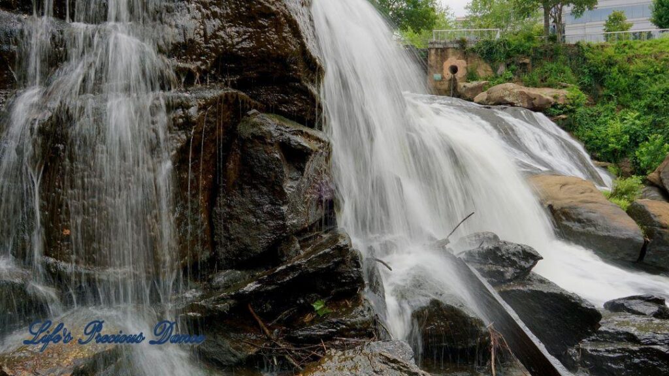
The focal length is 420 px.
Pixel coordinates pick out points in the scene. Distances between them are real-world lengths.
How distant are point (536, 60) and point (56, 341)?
23.8 meters

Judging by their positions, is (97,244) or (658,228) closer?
(97,244)

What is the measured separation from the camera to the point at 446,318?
14.3 ft

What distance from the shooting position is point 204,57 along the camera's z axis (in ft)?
14.4

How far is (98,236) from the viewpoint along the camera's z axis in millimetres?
3936

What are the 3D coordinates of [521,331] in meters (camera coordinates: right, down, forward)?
(1.91, 1.47, 4.33)

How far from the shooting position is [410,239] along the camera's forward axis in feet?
21.9

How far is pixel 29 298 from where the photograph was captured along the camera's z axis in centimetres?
377

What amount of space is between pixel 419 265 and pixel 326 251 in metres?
1.97

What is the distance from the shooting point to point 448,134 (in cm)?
977

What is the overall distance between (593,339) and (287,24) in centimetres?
502

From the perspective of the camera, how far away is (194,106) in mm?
4133

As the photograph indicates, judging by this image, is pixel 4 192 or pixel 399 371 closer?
pixel 399 371

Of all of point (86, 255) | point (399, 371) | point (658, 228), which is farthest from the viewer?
point (658, 228)

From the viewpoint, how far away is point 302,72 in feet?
15.6

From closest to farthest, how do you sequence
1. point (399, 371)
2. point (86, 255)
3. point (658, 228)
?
point (399, 371) < point (86, 255) < point (658, 228)

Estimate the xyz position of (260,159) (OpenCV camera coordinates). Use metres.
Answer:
(-0.75, -0.29, 4.27)

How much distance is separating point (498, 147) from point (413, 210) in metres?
5.49

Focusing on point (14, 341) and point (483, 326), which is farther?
point (483, 326)

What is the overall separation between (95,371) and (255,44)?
338 centimetres

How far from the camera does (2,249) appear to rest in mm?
3889

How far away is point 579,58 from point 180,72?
22493 millimetres

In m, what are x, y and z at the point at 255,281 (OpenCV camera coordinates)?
(-0.75, 0.88, 4.02)
